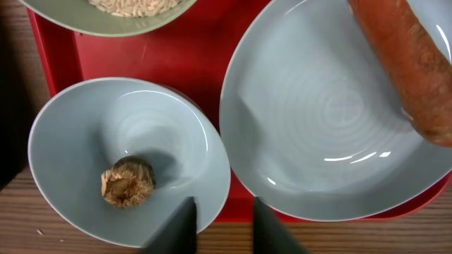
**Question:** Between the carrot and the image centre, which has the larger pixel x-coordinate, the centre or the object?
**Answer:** the object

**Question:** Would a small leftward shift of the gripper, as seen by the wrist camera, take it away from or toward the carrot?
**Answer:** away from

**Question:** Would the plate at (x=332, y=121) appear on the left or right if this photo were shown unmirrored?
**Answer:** right

